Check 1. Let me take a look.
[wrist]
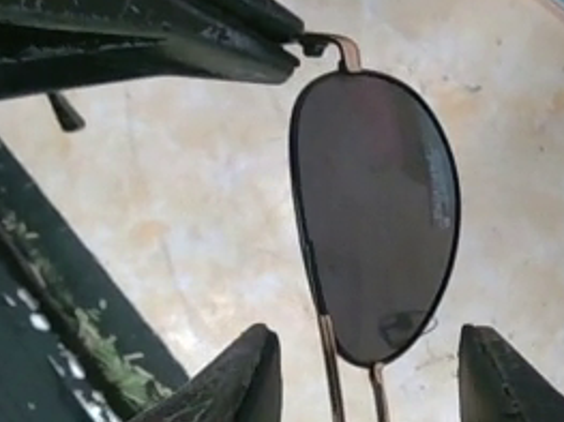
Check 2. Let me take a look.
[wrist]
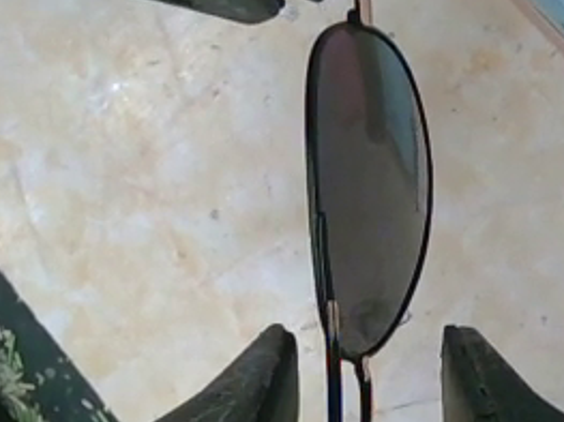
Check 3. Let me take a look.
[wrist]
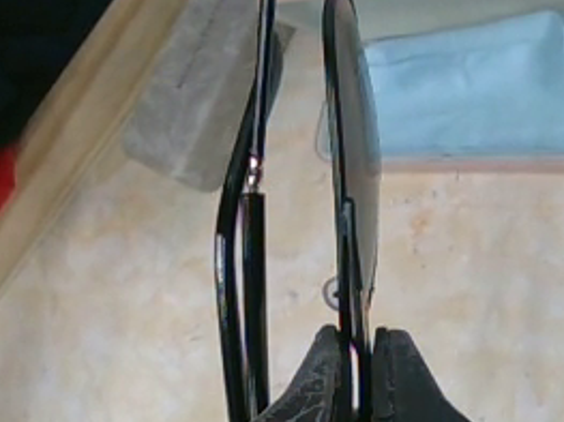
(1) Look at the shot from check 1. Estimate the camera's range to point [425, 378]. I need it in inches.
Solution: 13.8
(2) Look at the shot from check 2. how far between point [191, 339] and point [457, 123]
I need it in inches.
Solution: 5.5
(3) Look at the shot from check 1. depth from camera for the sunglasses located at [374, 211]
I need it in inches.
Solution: 6.6
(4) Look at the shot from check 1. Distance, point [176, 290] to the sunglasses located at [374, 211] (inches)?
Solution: 10.2
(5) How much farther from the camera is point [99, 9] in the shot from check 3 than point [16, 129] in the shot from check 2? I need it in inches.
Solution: 7.3
